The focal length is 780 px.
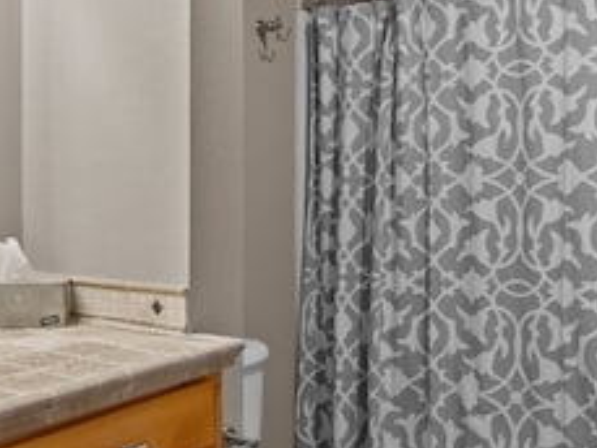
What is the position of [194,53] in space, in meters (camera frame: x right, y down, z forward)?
(-0.22, -0.35, 1.60)

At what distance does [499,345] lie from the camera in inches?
102

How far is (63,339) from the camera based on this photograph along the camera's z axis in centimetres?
147

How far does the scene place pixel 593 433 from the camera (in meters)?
2.49

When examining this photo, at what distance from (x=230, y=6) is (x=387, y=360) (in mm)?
1477

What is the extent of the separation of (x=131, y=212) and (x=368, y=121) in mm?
1337

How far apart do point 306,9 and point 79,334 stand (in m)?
1.78

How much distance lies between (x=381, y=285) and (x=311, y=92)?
740 millimetres

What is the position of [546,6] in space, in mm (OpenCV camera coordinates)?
(710, -652, 2497)

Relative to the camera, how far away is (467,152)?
8.64 ft

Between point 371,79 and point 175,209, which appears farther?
point 371,79

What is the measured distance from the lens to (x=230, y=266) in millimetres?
1738

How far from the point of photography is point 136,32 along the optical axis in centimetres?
164

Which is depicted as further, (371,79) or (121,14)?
(371,79)

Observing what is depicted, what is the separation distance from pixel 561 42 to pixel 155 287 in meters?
1.53

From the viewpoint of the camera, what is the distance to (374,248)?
2798mm

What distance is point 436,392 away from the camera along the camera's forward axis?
2.69 metres

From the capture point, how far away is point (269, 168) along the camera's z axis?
2799mm

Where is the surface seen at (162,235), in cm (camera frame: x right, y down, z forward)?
(-29, 2, 162)

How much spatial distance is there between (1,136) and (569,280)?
1.69 metres

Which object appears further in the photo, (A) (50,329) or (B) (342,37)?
(B) (342,37)
